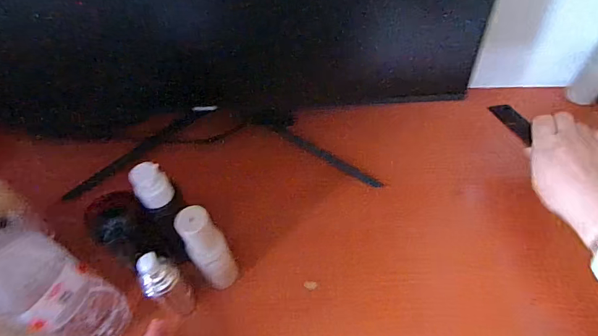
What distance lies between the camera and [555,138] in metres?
0.44

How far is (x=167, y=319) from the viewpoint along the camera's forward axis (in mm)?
418

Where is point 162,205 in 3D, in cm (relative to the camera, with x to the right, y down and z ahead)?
(-13.3, 3.6, 39.6)

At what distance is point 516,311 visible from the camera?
1.717 ft

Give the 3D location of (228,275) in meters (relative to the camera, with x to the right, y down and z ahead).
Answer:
(-0.079, 0.120, 0.457)

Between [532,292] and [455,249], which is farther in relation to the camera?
[455,249]

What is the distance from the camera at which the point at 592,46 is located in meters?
0.54

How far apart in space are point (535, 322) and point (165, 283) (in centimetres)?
44.8

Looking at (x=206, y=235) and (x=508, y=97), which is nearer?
(x=206, y=235)

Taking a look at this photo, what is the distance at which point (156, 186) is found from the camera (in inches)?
15.15

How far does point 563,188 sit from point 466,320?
24.4 cm

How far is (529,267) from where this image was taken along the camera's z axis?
51.6 cm

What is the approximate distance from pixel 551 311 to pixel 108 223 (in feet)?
1.70

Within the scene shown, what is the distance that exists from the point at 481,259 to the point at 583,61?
309mm

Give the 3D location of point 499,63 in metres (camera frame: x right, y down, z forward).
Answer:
(0.299, -0.156, 0.600)

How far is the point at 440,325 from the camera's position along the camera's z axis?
0.57 m

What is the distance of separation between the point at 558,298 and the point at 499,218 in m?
0.11

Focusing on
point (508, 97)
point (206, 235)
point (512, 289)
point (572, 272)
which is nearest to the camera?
point (206, 235)

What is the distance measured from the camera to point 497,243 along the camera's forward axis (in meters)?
0.54

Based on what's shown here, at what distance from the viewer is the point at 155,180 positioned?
1.251 feet

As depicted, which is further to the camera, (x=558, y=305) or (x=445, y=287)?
(x=445, y=287)

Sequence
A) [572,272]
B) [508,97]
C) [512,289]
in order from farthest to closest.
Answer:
[508,97], [512,289], [572,272]

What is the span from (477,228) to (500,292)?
0.09m
